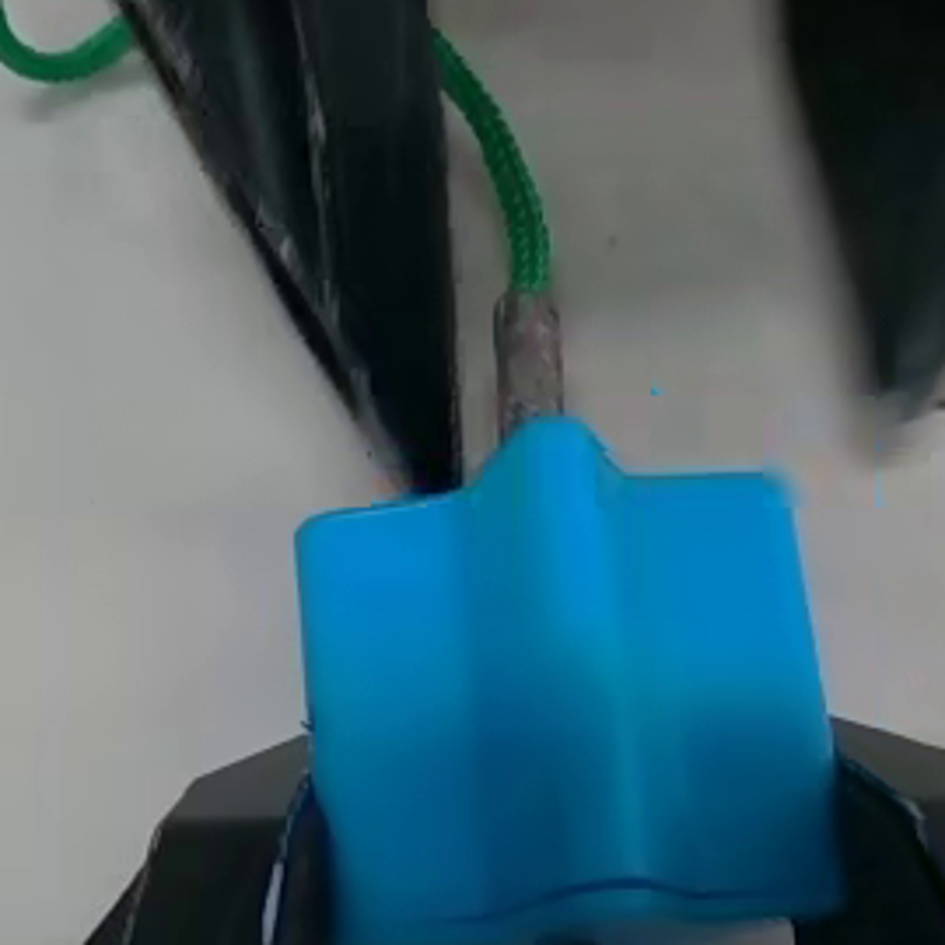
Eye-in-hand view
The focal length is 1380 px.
- For a 3 inches opening, is the blue block @ (568, 694) narrow enough? Return a boolean.
= true
- what is distance of the blue block @ (568, 694) to the camera
(in inches)
= 3.0
